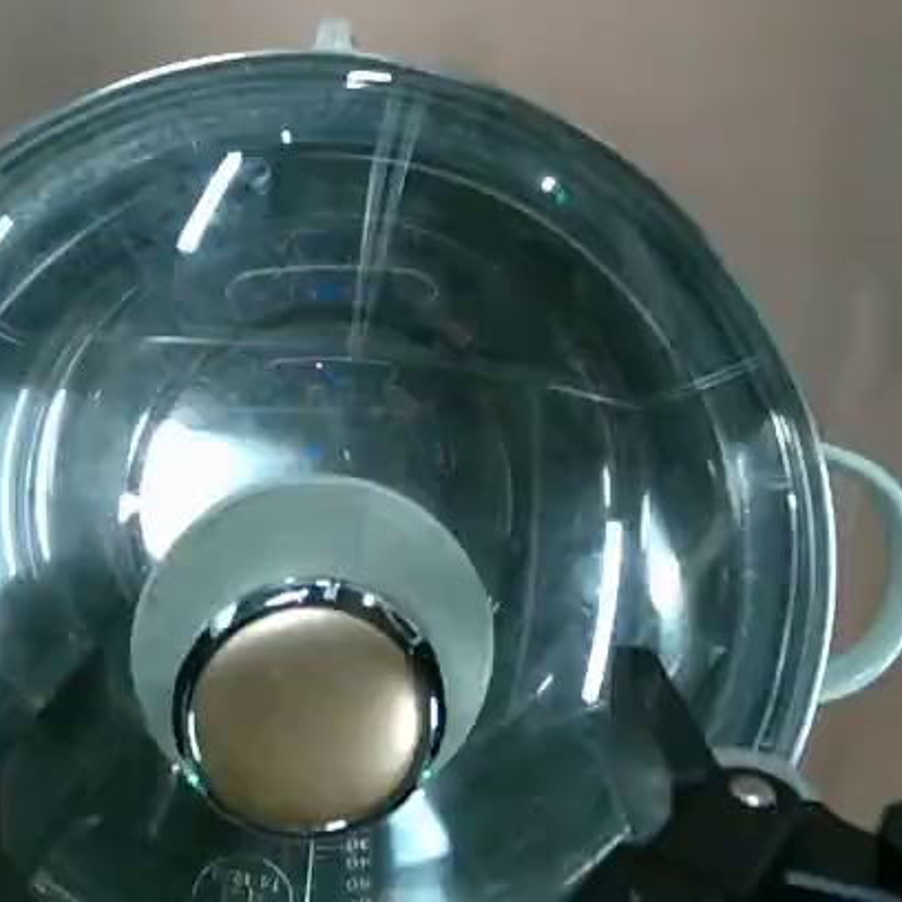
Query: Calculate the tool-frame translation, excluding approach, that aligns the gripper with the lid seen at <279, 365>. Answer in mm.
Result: left 24 millimetres; up 48 millimetres
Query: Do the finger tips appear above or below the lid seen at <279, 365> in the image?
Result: below
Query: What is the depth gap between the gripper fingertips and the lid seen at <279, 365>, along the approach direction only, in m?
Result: about 0.061 metres
